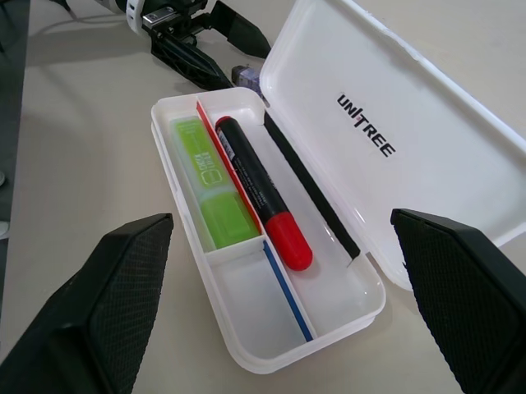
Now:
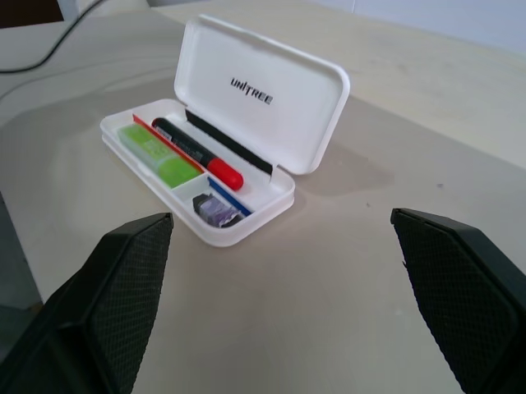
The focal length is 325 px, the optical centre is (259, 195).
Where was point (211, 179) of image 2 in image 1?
[267, 245]
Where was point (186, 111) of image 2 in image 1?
[266, 114]
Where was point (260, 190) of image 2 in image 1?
[332, 272]
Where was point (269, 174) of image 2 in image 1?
[352, 257]
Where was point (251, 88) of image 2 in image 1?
[366, 121]
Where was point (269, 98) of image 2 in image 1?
[390, 148]
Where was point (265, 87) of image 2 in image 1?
[388, 129]
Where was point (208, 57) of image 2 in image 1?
[317, 50]
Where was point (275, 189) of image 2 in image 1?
[354, 282]
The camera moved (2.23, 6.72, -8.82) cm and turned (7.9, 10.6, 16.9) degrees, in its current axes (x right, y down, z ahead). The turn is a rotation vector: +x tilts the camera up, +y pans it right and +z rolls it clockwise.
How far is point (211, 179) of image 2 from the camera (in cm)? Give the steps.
In image 1: (267, 245)
Lens distortion: small
Without the rotation = (267, 245) rotated by (-7.9, -10.6, -16.9) degrees = (228, 297)
Parallax in y = 297 - 179 = 118 px
Pixels from centre = 297 - 195 = 102 px
Depth = (focal length · move down - pixels from centre · move ahead) / parallax = (325 · 6.72 - 102 · (-8.82)) / 118 = (2184 - (-899.64)) / 118 = 3083.64 / 118 = 26.1 cm
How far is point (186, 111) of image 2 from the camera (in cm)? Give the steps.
In image 1: (266, 114)
Lens distortion: small
Without the rotation = (266, 114) rotated by (-7.9, -10.6, -16.9) degrees = (189, 169)
Parallax in y = 169 - 111 = 58 px
Pixels from centre = 169 - 195 = -26 px
Depth = (focal length · move down - pixels from centre · move ahead) / parallax = (325 · 6.72 - (-26) · (-8.82)) / 58 = (2184 - 229.32) / 58 = 1954.68 / 58 = 33.7 cm
